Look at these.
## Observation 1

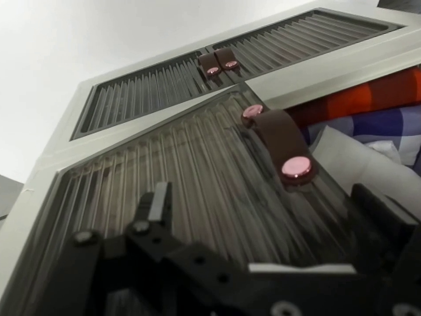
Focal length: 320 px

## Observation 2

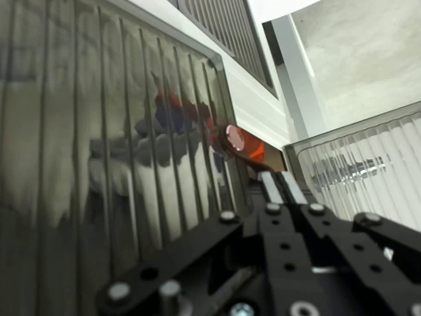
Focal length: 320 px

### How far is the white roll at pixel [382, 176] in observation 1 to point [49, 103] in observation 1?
54 centimeters

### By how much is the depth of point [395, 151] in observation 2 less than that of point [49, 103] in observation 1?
24 centimeters

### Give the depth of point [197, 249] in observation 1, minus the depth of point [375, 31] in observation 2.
-167 centimeters

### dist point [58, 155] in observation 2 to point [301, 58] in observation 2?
75 centimeters

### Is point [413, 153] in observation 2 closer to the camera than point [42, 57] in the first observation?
Yes

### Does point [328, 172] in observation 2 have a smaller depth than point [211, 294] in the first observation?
No

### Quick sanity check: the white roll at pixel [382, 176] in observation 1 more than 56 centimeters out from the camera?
No

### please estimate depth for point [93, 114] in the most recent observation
15 centimeters

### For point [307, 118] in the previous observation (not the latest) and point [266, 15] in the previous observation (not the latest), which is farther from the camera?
Point [266, 15] in the previous observation (not the latest)

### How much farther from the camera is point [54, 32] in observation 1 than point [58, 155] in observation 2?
39 centimeters

